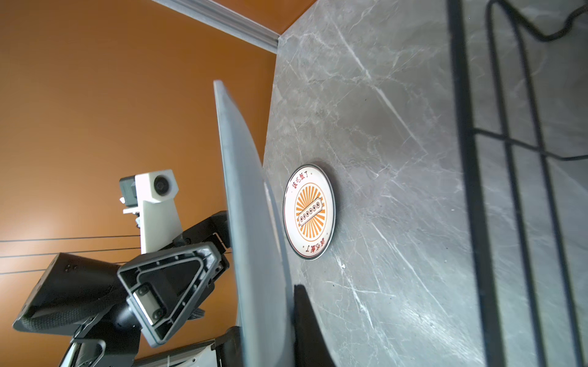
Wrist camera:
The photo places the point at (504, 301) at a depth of 183mm.
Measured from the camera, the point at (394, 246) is 273mm away.
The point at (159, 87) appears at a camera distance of 572mm.
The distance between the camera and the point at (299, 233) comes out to 455mm.
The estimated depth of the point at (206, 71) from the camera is 621mm.
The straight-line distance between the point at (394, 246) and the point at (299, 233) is 218mm.
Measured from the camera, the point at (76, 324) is 205mm away.
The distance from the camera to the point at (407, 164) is 267mm.
